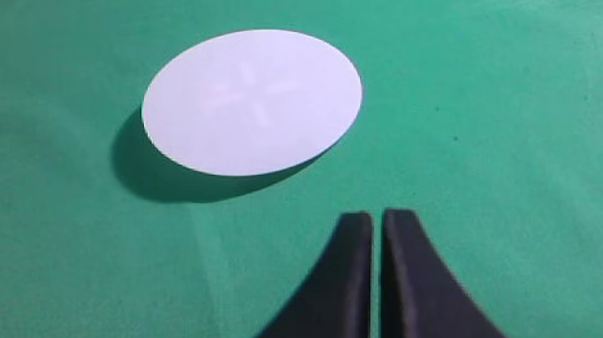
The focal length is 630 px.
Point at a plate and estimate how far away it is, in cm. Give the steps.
Location: (253, 103)
Edges: (143, 102), (361, 102)
Apparent size = 361 - 143 = 218 px
Real size ≈ 9.9 cm
Depth = focal length × real size / apparent size = 630 × 9.9 / 218 = 28.6 cm
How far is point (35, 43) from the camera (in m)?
0.352
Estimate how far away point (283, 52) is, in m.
0.305
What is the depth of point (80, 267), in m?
0.239
